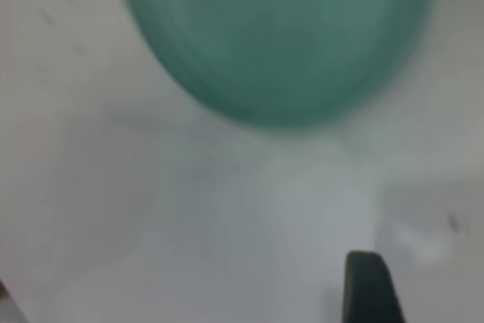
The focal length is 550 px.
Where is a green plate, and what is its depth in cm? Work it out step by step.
Pixel: (276, 23)
Opposite edges: (139, 30), (419, 30)
Size in pixels = 419 - 139 = 280 px
Real size ≈ 17.0 cm
Depth = focal length * real size / size in pixels = 550 * 17.0 / 280 = 33.4 cm
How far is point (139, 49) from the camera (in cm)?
35.4
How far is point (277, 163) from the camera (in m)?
0.33
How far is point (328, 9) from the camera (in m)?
0.32
